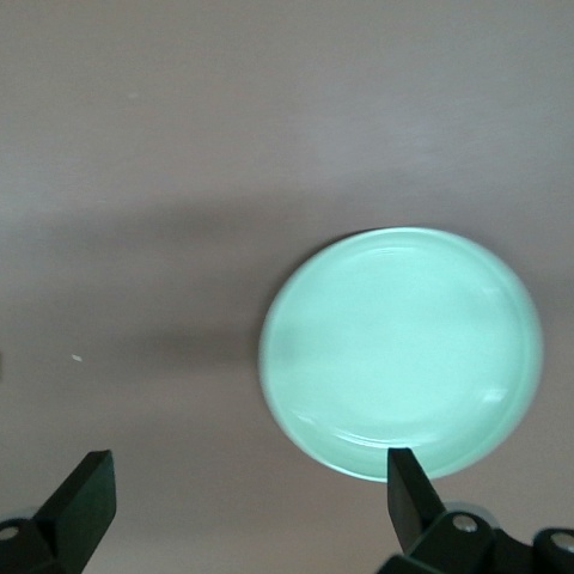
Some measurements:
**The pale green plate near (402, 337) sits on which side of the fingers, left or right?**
right

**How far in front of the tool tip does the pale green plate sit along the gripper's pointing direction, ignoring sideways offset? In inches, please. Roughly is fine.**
8

